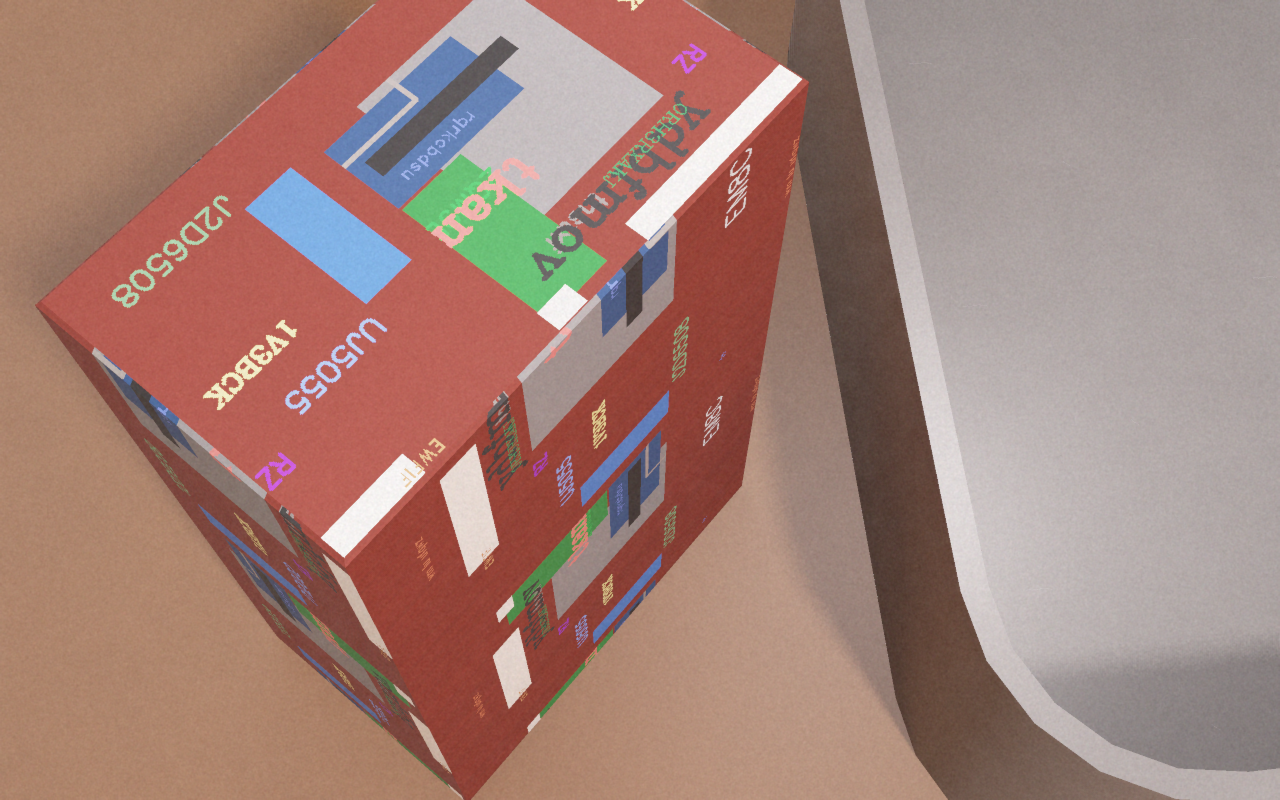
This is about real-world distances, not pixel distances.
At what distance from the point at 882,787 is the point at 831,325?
0.11m

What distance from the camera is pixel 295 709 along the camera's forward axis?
0.35 meters

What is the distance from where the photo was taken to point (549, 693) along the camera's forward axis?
0.34 meters

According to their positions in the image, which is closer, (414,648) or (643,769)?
(414,648)

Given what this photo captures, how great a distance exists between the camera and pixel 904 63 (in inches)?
16.72

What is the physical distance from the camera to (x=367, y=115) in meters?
0.23

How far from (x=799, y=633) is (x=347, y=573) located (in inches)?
7.05

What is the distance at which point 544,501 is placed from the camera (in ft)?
0.83

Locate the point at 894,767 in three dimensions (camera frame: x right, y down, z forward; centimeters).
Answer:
(5.6, 8.1, 34.9)

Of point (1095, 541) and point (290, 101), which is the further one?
point (1095, 541)

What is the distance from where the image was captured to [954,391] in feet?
1.26

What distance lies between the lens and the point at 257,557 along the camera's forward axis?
261mm

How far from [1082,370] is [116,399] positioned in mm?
242

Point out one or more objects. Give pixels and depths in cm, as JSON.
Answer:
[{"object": "box", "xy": [458, 342], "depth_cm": 21.2}]

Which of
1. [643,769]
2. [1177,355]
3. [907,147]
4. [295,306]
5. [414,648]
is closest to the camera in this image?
[295,306]

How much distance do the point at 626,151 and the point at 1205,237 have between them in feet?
0.76

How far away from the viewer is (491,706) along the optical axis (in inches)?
12.11

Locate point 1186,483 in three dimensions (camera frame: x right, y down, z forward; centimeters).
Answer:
(13.0, 2.0, 37.4)
